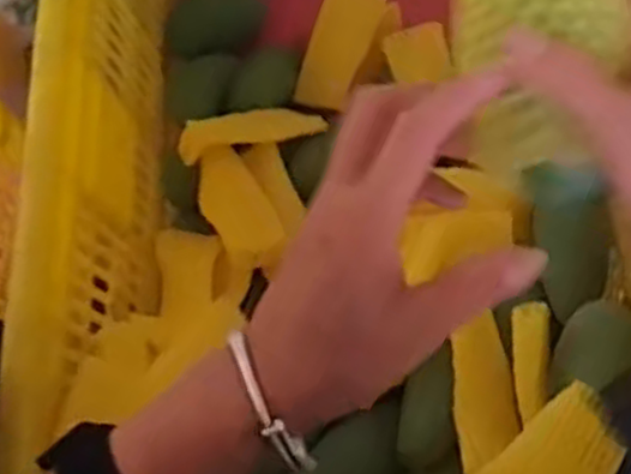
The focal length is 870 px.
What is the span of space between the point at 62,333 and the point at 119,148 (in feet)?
0.60

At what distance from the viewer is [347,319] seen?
32.3 centimetres

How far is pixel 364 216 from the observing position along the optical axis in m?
0.32

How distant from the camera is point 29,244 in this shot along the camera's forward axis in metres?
0.58

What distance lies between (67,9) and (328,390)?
0.41m

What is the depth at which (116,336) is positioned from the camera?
0.66m

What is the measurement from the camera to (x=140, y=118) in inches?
30.27

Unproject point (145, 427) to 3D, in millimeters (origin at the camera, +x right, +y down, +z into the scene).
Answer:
(-61, 68, 342)

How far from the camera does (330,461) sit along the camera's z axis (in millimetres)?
652

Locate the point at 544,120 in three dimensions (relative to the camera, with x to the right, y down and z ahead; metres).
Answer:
(0.088, -0.045, 0.325)

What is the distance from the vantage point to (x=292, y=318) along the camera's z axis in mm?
332

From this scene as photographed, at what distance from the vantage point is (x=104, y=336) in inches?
25.56

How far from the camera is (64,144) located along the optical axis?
61.1 centimetres

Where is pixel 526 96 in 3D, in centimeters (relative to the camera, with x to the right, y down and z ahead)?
(8.3, -5.5, 33.2)
